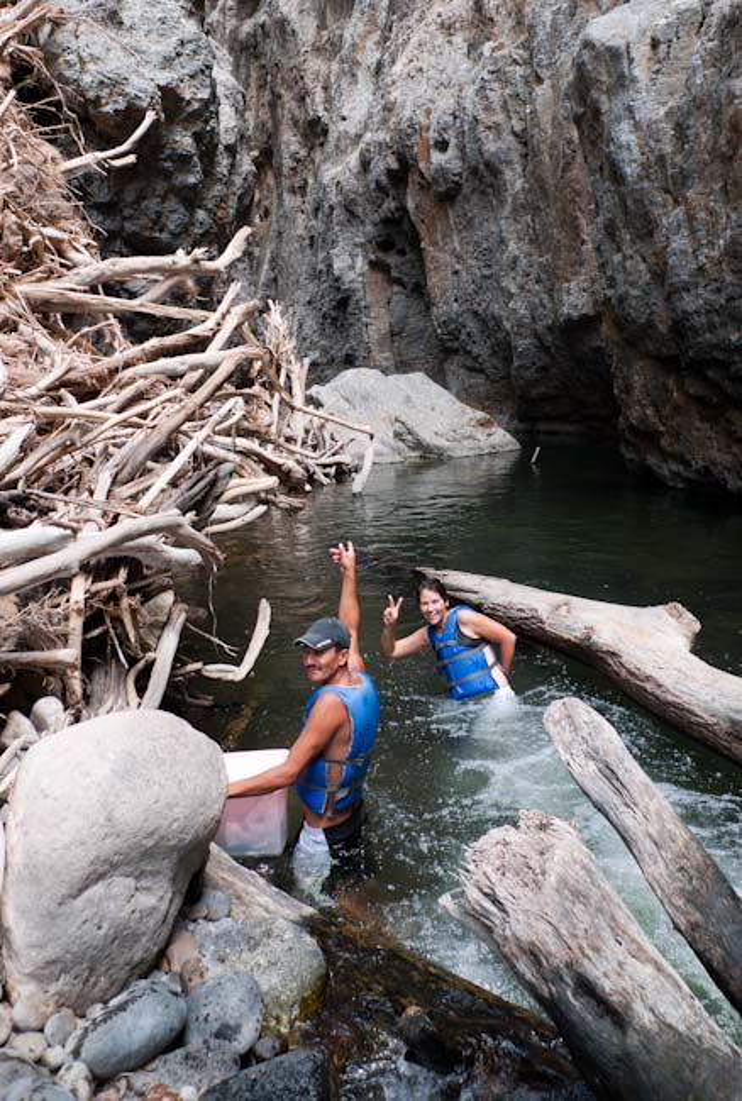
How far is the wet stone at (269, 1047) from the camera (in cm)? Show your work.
Opposite edges: (254, 1047), (286, 1047)
Real span ≈ 11.9 cm
Span in the image = 286 - 254 = 32 px
Focal length ≈ 840 px
Depth = focal length × real span / span in the image = 840 × 11.9 / 32 = 312.4 cm
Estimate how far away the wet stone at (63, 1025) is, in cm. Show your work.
Opposite edges: (71, 1011), (48, 1045)
Real span ≈ 14.5 cm
Span in the image = √((71 - 48)² + (1045 - 1011)²) = 41 px
Depth = focal length × real span / span in the image = 840 × 14.5 / 41 = 297.1 cm
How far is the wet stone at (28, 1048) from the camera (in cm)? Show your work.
Opposite edges: (5, 1046), (46, 1046)
Real span ≈ 14.2 cm
Span in the image = 46 - 5 = 41 px
Depth = focal length × real span / span in the image = 840 × 14.2 / 41 = 290.9 cm
